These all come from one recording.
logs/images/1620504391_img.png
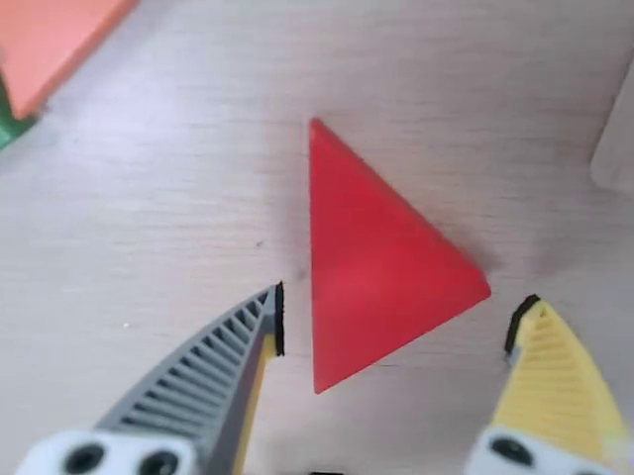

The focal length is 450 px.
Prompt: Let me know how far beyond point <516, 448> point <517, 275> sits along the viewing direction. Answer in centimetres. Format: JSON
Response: {"result_cm": 5.4}

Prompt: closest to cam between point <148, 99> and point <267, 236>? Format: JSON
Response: {"result": "point <148, 99>"}

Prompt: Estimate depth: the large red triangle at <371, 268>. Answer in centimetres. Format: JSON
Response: {"result_cm": 11.3}

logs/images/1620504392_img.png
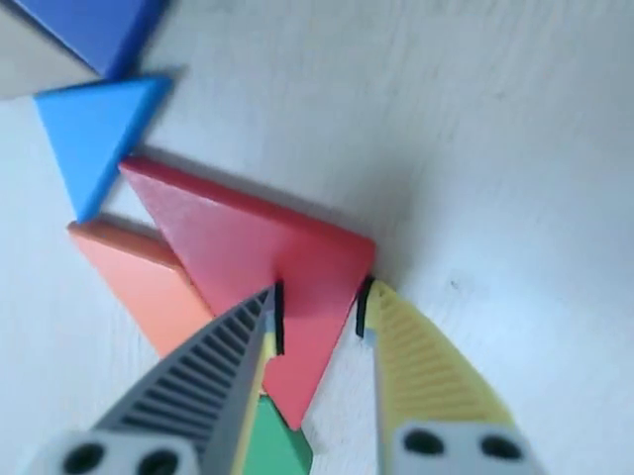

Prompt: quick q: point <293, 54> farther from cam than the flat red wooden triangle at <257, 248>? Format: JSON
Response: {"result": false}

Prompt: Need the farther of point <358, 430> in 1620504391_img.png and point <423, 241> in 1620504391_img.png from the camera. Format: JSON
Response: {"result": "point <358, 430> in 1620504391_img.png"}

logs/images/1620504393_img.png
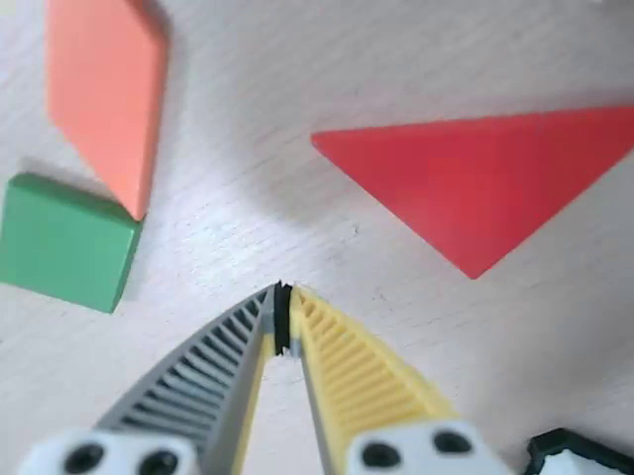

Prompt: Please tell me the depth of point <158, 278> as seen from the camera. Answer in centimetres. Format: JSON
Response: {"result_cm": 14.5}

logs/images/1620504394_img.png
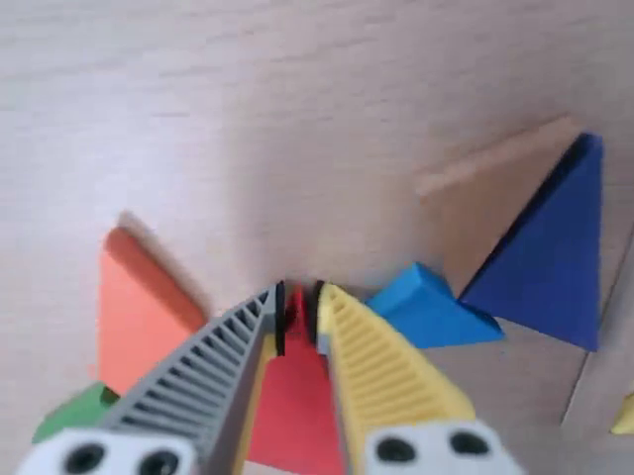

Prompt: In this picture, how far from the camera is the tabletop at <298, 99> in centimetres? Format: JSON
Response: {"result_cm": 8.6}

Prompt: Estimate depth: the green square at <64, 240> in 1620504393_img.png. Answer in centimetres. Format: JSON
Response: {"result_cm": 12.8}

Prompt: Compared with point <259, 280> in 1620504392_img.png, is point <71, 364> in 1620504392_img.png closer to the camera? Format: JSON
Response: {"result": false}

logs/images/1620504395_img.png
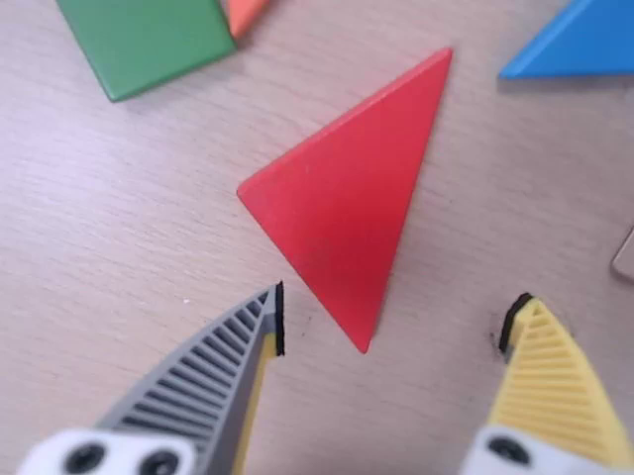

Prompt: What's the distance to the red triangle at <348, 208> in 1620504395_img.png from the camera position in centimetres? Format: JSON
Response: {"result_cm": 13.2}

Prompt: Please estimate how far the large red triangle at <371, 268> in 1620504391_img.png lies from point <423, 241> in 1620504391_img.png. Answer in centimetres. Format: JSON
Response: {"result_cm": 1.4}

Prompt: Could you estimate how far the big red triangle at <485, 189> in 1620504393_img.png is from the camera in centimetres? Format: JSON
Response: {"result_cm": 12.8}

